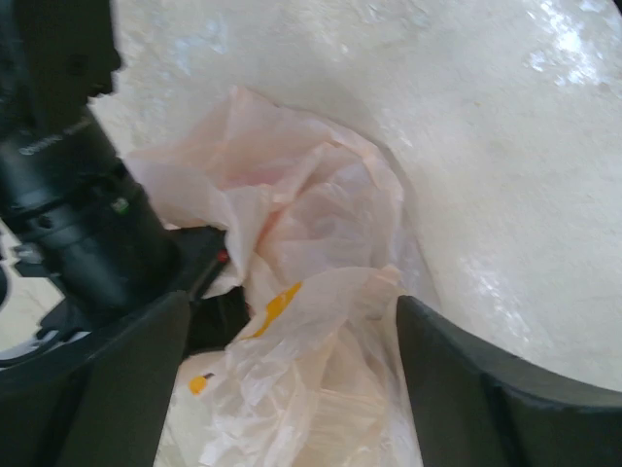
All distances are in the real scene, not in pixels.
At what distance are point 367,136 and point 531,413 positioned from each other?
29.0cm

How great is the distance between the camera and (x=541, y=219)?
0.304 m

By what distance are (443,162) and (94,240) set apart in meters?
0.245

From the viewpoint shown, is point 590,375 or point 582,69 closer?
point 582,69

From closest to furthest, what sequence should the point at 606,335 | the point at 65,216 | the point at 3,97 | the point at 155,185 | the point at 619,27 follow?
the point at 3,97
the point at 65,216
the point at 155,185
the point at 619,27
the point at 606,335

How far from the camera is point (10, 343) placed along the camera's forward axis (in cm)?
50.3

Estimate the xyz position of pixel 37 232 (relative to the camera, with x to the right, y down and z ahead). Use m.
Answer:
(-0.110, -0.001, 0.167)

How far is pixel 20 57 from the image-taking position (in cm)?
12.2

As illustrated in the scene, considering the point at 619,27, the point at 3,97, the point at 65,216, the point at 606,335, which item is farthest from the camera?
the point at 606,335

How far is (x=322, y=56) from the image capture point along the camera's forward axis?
33.0 centimetres

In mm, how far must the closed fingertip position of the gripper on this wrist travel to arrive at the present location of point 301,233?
150

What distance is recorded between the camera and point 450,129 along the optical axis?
0.312 meters

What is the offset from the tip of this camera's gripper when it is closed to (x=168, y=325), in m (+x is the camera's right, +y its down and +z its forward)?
(-0.036, 0.002, -0.022)

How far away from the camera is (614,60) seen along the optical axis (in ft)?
0.897

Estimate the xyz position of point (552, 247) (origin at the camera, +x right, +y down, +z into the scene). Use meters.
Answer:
(0.178, 0.010, 0.305)

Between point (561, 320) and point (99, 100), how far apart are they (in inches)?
17.59

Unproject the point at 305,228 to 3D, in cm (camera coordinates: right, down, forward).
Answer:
(-0.4, -0.4, 29.8)

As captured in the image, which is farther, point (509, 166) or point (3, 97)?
point (509, 166)

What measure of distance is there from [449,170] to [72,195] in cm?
25.3

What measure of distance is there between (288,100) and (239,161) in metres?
0.064

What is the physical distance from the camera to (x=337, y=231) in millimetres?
305

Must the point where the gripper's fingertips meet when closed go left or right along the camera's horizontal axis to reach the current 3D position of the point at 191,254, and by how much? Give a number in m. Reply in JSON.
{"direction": "left", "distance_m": 0.054}

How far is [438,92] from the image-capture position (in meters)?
0.310

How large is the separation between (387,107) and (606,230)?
181 mm

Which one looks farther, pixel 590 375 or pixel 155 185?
pixel 590 375

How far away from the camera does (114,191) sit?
7.09 inches

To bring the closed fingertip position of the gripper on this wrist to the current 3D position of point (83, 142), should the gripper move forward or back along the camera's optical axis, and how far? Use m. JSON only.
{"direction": "forward", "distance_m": 0.019}
